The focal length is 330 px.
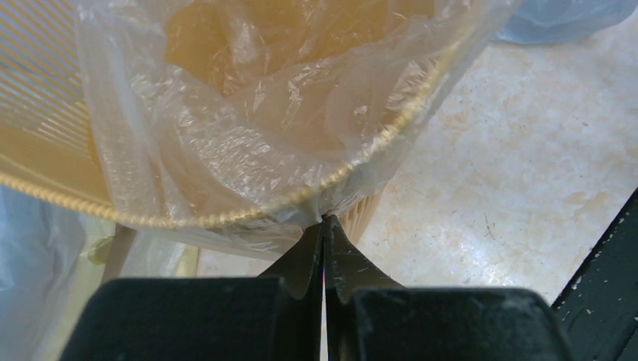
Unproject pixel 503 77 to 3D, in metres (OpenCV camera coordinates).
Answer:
(0.251, -0.145, 0.451)

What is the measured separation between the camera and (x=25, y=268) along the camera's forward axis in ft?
0.89

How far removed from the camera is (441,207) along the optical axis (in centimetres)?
39.1

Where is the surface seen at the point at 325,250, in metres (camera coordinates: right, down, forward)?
(0.000, 0.022, 0.105)

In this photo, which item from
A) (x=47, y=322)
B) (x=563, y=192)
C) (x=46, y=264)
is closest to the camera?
(x=46, y=264)

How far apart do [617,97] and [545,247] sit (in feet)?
0.78

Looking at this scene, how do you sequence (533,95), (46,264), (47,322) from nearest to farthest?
(46,264)
(47,322)
(533,95)

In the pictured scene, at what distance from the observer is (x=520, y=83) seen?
44.5cm

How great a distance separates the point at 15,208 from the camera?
10.30 inches

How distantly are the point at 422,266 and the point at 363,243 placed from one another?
0.232 ft

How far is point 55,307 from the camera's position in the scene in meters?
0.32

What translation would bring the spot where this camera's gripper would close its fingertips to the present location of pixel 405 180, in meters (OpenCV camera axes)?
(0.102, -0.019, 0.257)

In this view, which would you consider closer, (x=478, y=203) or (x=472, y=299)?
(x=472, y=299)

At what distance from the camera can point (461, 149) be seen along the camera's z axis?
41.6 cm

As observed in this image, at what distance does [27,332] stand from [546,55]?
692 millimetres

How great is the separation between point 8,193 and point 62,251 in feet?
0.22

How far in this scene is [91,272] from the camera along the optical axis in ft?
1.06

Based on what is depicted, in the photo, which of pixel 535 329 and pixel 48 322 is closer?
pixel 535 329

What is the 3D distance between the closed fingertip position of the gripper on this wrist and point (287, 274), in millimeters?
68

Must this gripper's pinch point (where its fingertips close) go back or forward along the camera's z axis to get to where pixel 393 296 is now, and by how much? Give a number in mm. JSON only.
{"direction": "back", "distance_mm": 116}

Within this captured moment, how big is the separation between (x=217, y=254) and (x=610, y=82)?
562mm

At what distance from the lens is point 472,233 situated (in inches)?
14.83

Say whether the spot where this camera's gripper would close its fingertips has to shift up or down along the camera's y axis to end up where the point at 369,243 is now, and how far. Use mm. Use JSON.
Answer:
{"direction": "down", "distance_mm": 54}

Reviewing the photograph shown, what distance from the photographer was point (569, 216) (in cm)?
37.5

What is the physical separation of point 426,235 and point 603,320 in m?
0.19

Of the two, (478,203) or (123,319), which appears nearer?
(123,319)

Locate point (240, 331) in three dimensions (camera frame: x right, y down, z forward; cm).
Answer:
(-0.8, 1.4, 3.0)
